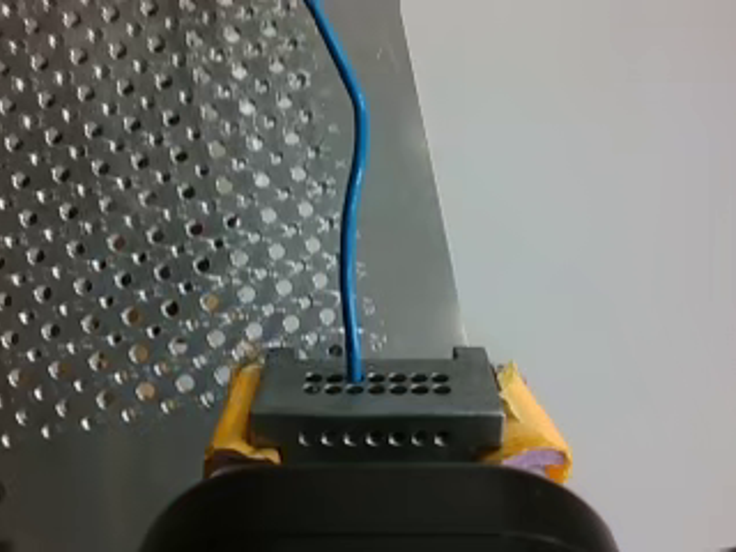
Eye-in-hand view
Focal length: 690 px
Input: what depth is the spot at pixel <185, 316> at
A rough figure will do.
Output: Roughly 362 mm.
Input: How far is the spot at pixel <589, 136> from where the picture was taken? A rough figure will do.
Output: Roughly 402 mm.
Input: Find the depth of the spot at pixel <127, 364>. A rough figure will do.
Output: Roughly 357 mm.
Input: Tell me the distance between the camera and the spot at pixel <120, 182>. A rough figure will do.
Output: Roughly 364 mm.
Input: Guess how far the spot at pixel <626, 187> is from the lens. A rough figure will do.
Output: Roughly 404 mm.
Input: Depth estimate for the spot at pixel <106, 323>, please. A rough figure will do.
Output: Roughly 358 mm.
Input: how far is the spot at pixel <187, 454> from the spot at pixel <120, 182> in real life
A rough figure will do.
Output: Roughly 146 mm.
